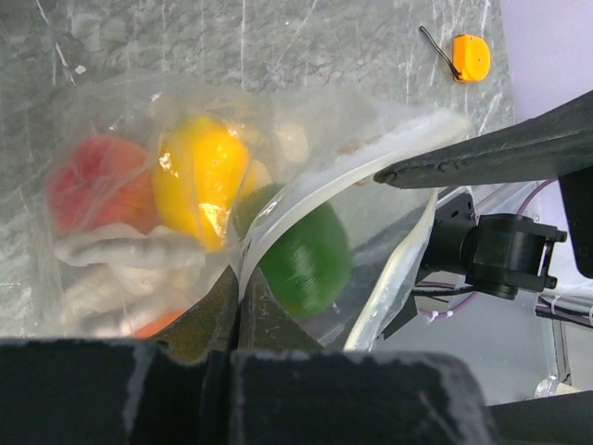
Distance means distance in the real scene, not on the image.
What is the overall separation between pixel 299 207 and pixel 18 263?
0.26 metres

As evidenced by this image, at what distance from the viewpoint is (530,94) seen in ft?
2.11

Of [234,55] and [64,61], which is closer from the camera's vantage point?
[64,61]

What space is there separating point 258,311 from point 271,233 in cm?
3.2

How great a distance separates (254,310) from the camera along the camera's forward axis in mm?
96

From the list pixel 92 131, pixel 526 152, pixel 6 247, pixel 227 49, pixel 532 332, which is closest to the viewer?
pixel 526 152

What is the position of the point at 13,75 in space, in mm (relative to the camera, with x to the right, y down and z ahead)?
(-199, -103, 263)

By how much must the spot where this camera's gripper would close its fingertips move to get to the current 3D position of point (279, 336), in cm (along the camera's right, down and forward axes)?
(1.5, 0.5, -6.7)

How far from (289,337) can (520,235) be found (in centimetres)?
40.9

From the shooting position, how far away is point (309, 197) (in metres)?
0.12

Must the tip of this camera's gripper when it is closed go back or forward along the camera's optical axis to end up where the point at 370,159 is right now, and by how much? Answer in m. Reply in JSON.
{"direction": "back", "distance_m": 0.018}

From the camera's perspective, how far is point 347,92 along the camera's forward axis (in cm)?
44.5

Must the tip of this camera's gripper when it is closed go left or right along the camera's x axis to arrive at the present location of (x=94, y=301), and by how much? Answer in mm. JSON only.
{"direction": "left", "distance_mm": 134}

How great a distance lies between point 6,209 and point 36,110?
2.92 inches

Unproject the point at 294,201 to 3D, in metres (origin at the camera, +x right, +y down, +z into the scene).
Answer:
(-0.001, -0.006, 0.124)

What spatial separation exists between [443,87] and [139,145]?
0.41 metres

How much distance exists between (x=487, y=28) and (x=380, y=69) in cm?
23.4

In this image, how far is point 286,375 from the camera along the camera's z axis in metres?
0.03

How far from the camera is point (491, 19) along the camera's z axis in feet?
1.95

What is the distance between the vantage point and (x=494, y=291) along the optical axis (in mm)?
438

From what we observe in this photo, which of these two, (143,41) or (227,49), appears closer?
(143,41)

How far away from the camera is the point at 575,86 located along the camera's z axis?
597mm

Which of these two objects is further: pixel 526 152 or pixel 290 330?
pixel 526 152

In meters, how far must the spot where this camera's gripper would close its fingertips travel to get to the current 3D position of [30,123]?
0.23

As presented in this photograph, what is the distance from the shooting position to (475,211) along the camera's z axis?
608 mm

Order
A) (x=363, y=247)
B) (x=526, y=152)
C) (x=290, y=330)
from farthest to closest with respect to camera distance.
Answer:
(x=363, y=247) > (x=526, y=152) > (x=290, y=330)

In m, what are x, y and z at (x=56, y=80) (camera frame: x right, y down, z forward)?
(-0.177, -0.105, 0.280)
